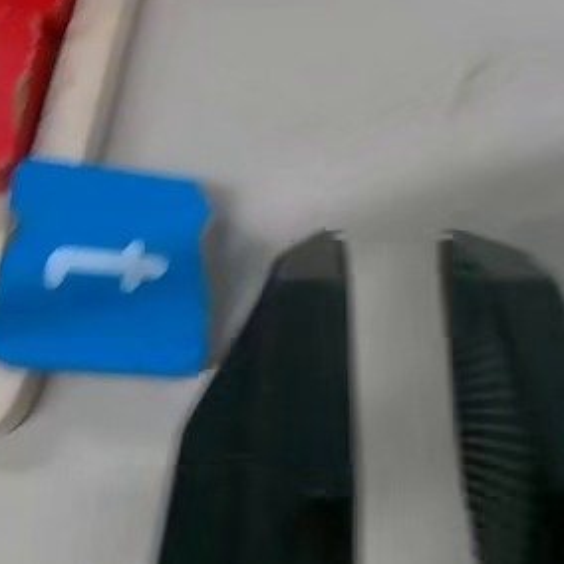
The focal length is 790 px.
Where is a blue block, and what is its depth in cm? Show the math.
Location: (102, 288)
Edge pixels: (2, 260), (207, 285)
Size in pixels = √((207 − 2)² + (285 − 260)²) = 207 px
Real size ≈ 3.1 cm
Depth = focal length × real size ÷ size in pixels = 790 × 3.1 ÷ 207 = 11.8 cm
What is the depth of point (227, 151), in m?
0.14
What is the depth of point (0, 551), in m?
0.12
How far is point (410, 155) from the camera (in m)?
0.14
